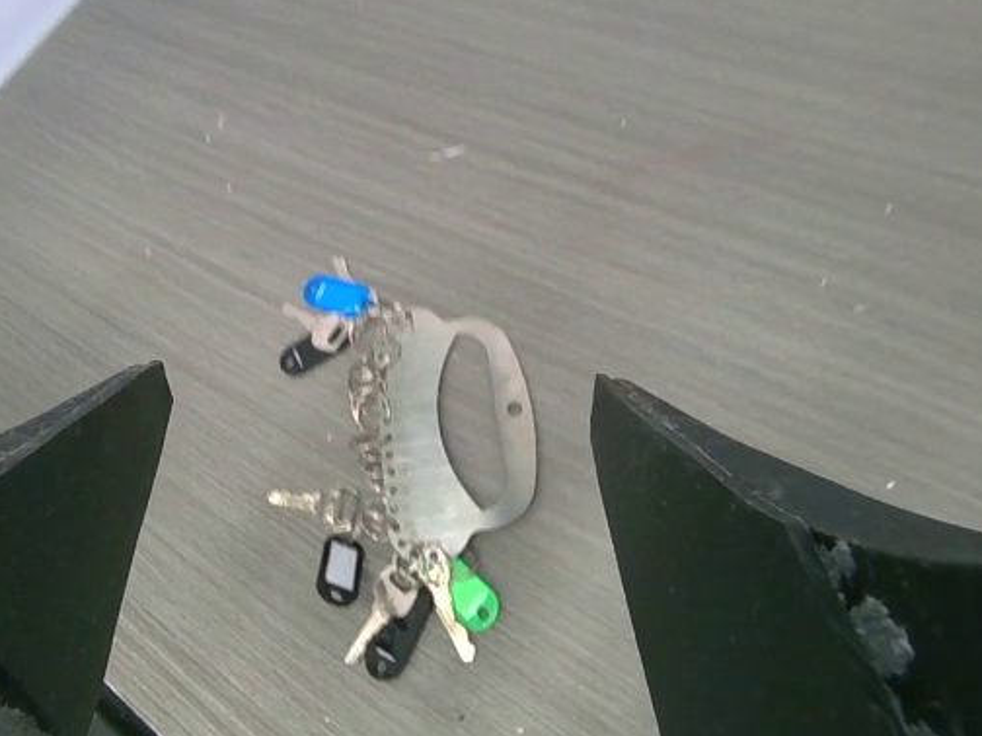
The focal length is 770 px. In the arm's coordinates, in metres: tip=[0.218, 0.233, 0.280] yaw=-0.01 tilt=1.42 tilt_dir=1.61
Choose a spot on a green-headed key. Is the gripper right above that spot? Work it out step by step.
Green-headed key: pixel (476, 598)
Going straight down, the gripper lands at: (541, 603)
Gap right in the image ≈ -0.030 m
Gap up in the image ≈ 0.003 m
Image right, in the arm's axes = (cos(yaw), sin(yaw)) = (cos(-0.01), sin(-0.01)) = (1.000, -0.010)
Image up, in the arm's axes = (-sin(yaw), cos(yaw)) = (0.010, 1.000)
Move = gap right * image right + gap up * image up = -0.030 * (1.000, -0.010) + 0.003 * (0.010, 1.000) = (-0.030, 0.003) m
Goal = tip + move = (0.218, 0.233) + (-0.030, 0.003) = (0.188, 0.236) m
Distance to move = sqrt((-0.030)^2 + 0.003^2) = 0.030 m
Lined up (within 0.02 m)? 0.030 >= 0.02, so no
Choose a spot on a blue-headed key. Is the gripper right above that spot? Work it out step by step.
Blue-headed key: pixel (339, 294)
Going straight down, the gripper lands at: (541, 603)
Gap right in the image ≈ -0.105 m
Gap up in the image ≈ 0.182 m
Image right, in the arm's axes = (cos(yaw), sin(yaw)) = (cos(-0.01), sin(-0.01)) = (1.000, -0.010)
Image up, in the arm's axes = (-sin(yaw), cos(yaw)) = (0.010, 1.000)
Move = gap right * image right + gap up * image up = -0.105 * (1.000, -0.010) + 0.182 * (0.010, 1.000) = (-0.103, 0.183) m
Goal = tip + move = (0.218, 0.233) + (-0.103, 0.183) = (0.115, 0.416) m
Distance to move = sqrt((-0.103)^2 + 0.183^2) = 0.210 m
Lined up (within 0.02 m)? 0.210 >= 0.02, so no
